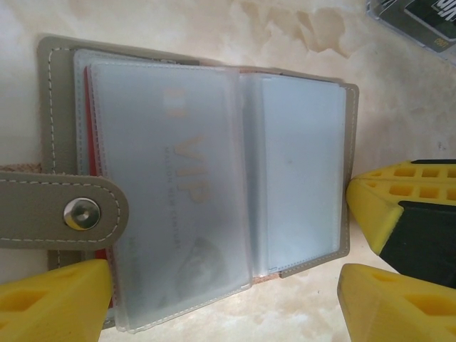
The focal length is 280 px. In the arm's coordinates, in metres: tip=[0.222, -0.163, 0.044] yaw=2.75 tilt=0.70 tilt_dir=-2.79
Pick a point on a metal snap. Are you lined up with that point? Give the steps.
Metal snap: pixel (82, 214)
Where the gripper would land, going straight down: (194, 257)
Error right in the picture: about -0.042 m
Error up in the picture: about 0.023 m
Picture right, in the arm's axes = (cos(yaw), sin(yaw)) = (cos(2.75), sin(2.75)) = (-0.924, 0.382)
Picture up, in the arm's axes = (-sin(yaw), cos(yaw)) = (-0.382, -0.924)
Move = error right * picture right + error up * picture up = -0.042 * (-0.924, 0.382) + 0.023 * (-0.382, -0.924) = (0.030, -0.037) m
Target = tip + move = (0.222, -0.163) + (0.030, -0.037) = (0.252, -0.200) m
Distance to move = sqrt(0.030^2 + (-0.037)^2) = 0.048 m
Lined up (within 0.02 m)? 0.048 >= 0.02, so no
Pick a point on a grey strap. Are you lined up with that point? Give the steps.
Grey strap: pixel (43, 209)
Where the gripper would land, going straight down: (194, 257)
Error right in the picture: about -0.052 m
Error up in the picture: about 0.024 m
Picture right, in the arm's axes = (cos(yaw), sin(yaw)) = (cos(2.75), sin(2.75)) = (-0.924, 0.382)
Picture up, in the arm's axes = (-sin(yaw), cos(yaw)) = (-0.382, -0.924)
Move = error right * picture right + error up * picture up = -0.052 * (-0.924, 0.382) + 0.024 * (-0.382, -0.924) = (0.039, -0.042) m
Target = tip + move = (0.222, -0.163) + (0.039, -0.042) = (0.261, -0.205) m
Distance to move = sqrt(0.039^2 + (-0.042)^2) = 0.057 m
Lined up (within 0.02 m)? 0.057 >= 0.02, so no
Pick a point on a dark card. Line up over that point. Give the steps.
Dark card: pixel (420, 17)
Where the gripper would land, going straight down: (194, 257)
Error right in the picture: about 0.162 m
Error up in the picture: about 0.140 m
Picture right, in the arm's axes = (cos(yaw), sin(yaw)) = (cos(2.75), sin(2.75)) = (-0.924, 0.382)
Picture up, in the arm's axes = (-sin(yaw), cos(yaw)) = (-0.382, -0.924)
Move = error right * picture right + error up * picture up = 0.162 * (-0.924, 0.382) + 0.140 * (-0.382, -0.924) = (-0.203, -0.067) m
Target = tip + move = (0.222, -0.163) + (-0.203, -0.067) = (0.019, -0.230) m
Distance to move = sqrt((-0.203)^2 + (-0.067)^2) = 0.214 m
Lined up already (within 0.02 m)? 0.214 >= 0.02, so no
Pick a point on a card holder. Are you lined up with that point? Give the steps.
Card holder: pixel (53, 107)
Where the gripper would land, going straight down: (194, 257)
Error right in the picture: about -0.050 m
Error up in the picture: about 0.057 m
Picture right, in the arm's axes = (cos(yaw), sin(yaw)) = (cos(2.75), sin(2.75)) = (-0.924, 0.382)
Picture up, in the arm's axes = (-sin(yaw), cos(yaw)) = (-0.382, -0.924)
Move = error right * picture right + error up * picture up = -0.050 * (-0.924, 0.382) + 0.057 * (-0.382, -0.924) = (0.024, -0.072) m
Target = tip + move = (0.222, -0.163) + (0.024, -0.072) = (0.246, -0.235) m
Distance to move = sqrt(0.024^2 + (-0.072)^2) = 0.076 m
Lined up (within 0.02 m)? 0.076 >= 0.02, so no
